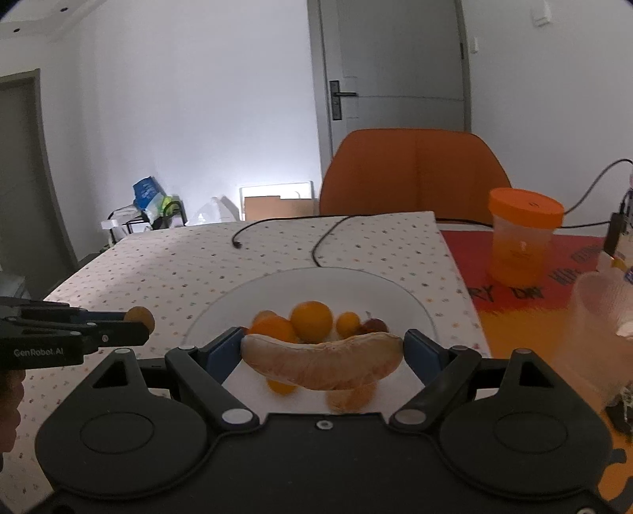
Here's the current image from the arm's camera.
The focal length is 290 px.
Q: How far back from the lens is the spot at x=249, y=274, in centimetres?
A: 39.3 centimetres
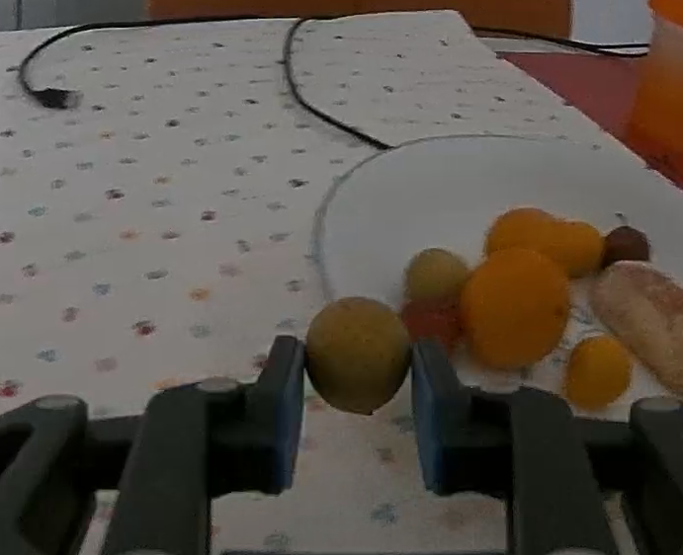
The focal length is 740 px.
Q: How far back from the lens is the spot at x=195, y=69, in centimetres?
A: 44.1 centimetres
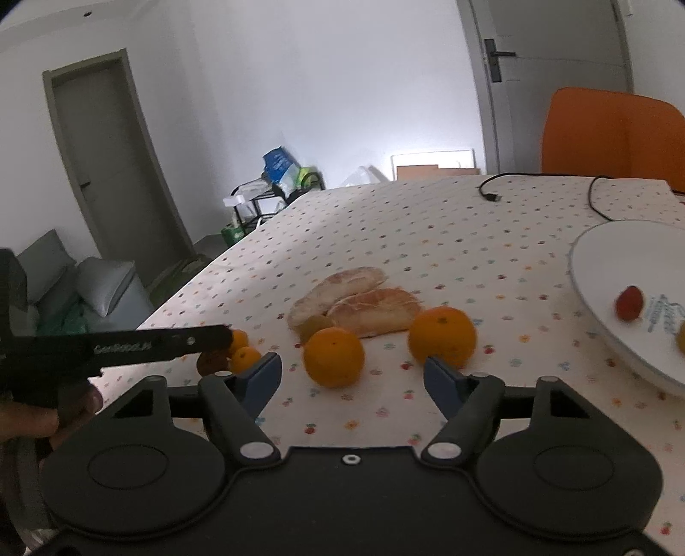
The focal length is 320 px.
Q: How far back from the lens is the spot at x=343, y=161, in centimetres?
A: 183.9 centimetres
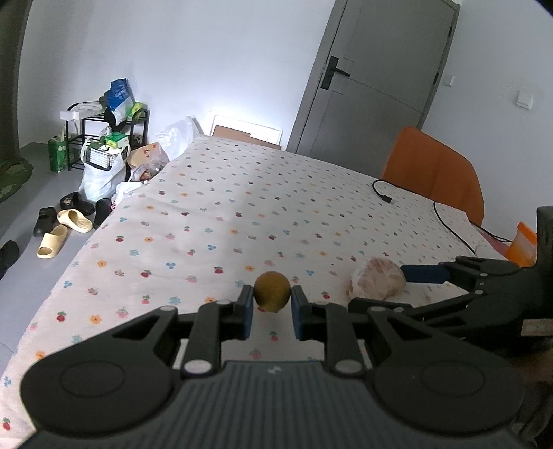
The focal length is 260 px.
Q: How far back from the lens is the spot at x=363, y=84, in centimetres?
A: 141.8 centimetres
